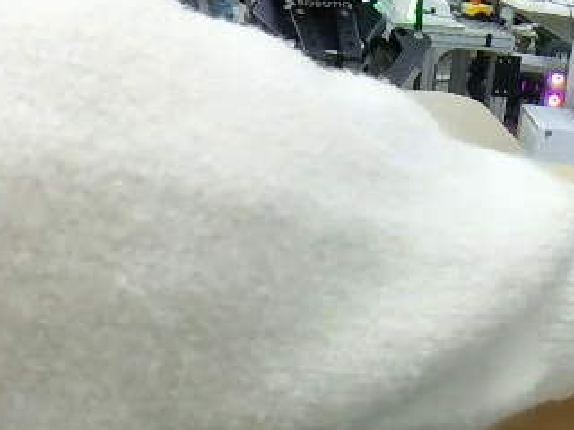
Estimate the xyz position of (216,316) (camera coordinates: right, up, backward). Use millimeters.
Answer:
(-9, -13, -85)

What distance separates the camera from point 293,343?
3.55 inches

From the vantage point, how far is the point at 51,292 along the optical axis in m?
0.075

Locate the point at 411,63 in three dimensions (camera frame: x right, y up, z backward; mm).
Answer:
(69, 86, -353)

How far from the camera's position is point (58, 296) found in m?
0.075

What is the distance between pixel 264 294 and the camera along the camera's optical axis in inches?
3.45

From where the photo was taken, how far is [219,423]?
0.087m

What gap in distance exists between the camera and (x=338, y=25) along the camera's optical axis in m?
0.347

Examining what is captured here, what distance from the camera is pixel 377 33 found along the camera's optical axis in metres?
0.351

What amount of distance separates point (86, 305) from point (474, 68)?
2381 mm

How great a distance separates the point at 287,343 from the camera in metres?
0.090

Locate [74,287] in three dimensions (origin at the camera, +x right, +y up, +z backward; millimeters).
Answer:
(-26, -8, -76)

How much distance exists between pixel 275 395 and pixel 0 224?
0.044 m

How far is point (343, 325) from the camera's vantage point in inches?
3.68
